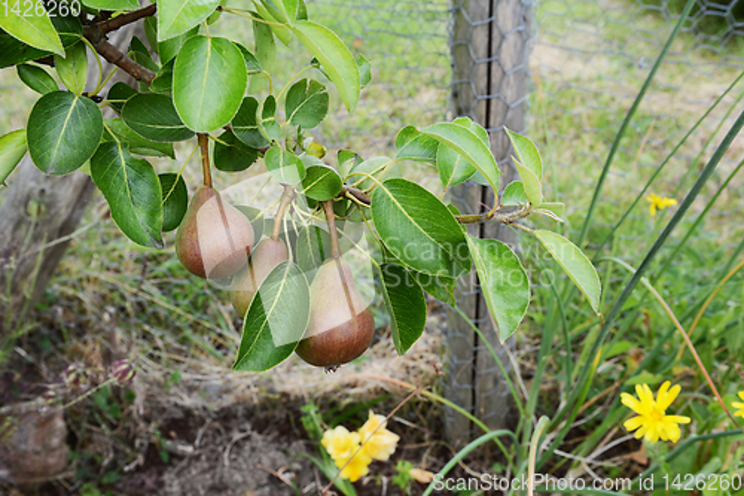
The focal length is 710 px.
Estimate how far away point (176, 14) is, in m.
0.398
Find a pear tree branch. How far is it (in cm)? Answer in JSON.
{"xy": [460, 219], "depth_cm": 51.5}
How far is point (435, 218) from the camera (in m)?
0.470
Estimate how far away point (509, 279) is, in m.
0.457
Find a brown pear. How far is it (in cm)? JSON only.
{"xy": [335, 318], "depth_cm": 46.4}
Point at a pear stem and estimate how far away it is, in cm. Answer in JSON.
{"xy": [332, 228], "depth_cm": 48.6}
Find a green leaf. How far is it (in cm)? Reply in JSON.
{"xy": [274, 319], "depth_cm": 44.7}
